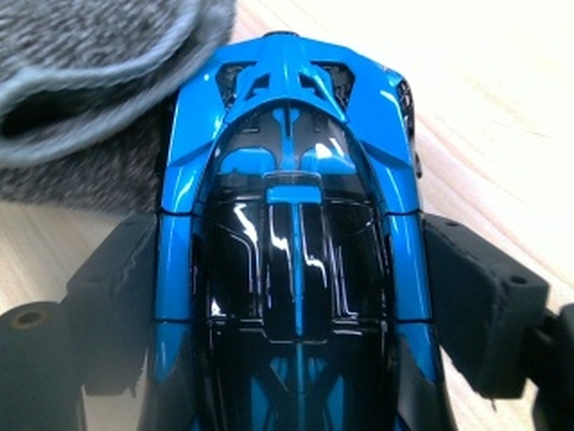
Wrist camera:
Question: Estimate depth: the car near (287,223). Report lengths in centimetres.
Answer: I'd estimate 7.9 centimetres.

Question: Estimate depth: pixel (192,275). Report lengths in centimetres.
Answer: I'd estimate 7.8 centimetres.

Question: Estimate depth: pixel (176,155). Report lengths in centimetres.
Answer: I'd estimate 8.4 centimetres.

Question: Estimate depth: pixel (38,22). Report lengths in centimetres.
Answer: I'd estimate 9.3 centimetres.

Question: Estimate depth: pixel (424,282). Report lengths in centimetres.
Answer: I'd estimate 8.2 centimetres.

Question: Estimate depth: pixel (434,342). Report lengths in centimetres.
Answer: I'd estimate 7.8 centimetres.

